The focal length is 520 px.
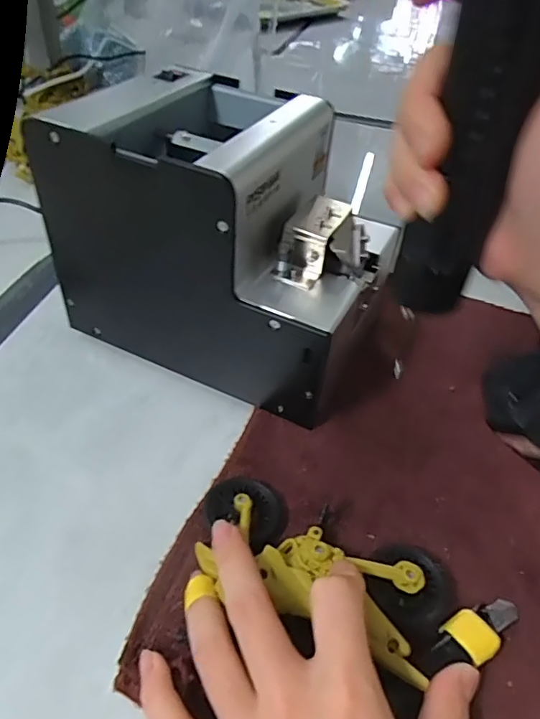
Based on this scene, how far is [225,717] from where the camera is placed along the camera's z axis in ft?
0.611

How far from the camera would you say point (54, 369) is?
336mm

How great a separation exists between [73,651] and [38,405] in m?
0.144

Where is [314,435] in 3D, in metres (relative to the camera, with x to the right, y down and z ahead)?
(0.026, 0.044, 0.305)

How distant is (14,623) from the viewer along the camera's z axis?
232mm

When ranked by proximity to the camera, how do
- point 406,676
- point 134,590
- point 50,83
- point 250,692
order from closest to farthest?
1. point 250,692
2. point 406,676
3. point 134,590
4. point 50,83

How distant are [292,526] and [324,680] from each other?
92 mm

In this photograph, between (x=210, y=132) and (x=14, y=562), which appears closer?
(x=14, y=562)

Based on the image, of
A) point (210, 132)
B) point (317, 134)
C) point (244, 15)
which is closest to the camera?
point (317, 134)

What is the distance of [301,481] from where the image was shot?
0.939 feet

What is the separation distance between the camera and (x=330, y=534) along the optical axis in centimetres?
26.7

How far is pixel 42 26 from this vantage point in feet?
1.941

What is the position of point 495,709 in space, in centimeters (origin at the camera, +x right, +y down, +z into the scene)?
(9.3, 14.3, 21.5)

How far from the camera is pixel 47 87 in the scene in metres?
0.626

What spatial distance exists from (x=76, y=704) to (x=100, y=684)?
0.42 inches

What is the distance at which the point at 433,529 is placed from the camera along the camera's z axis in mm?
272

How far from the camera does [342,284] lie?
0.966 ft

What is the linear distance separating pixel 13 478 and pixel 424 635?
0.217 metres

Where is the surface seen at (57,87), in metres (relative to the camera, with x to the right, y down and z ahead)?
(-0.259, -0.331, 0.637)

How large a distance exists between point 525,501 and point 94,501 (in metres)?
0.232

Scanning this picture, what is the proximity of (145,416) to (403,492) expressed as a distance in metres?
0.156

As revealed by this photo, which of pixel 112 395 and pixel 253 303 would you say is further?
pixel 112 395

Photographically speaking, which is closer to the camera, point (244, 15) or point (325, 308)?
point (325, 308)
